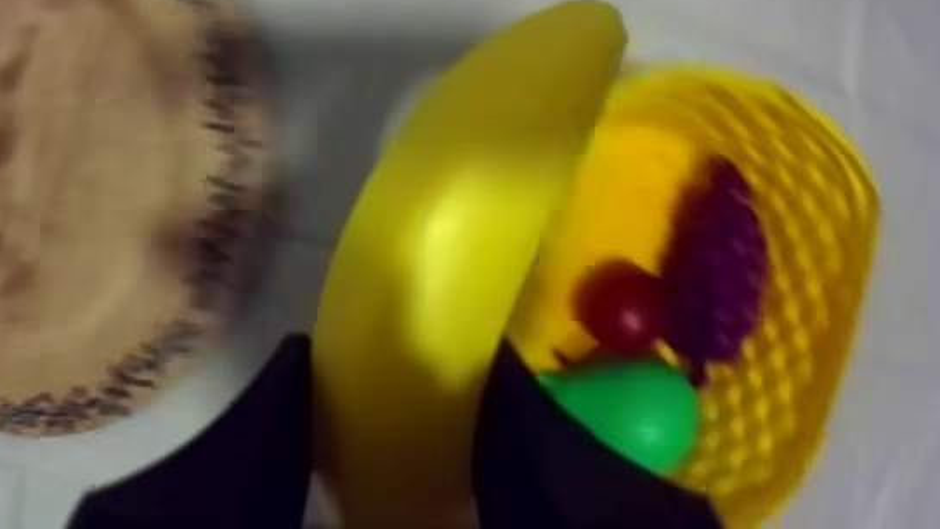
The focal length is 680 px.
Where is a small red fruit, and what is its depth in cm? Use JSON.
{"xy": [620, 302], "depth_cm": 32.2}
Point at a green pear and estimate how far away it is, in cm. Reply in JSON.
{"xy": [628, 408], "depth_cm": 30.6}
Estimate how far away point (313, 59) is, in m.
0.336
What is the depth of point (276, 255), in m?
0.337
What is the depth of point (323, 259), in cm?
33.9
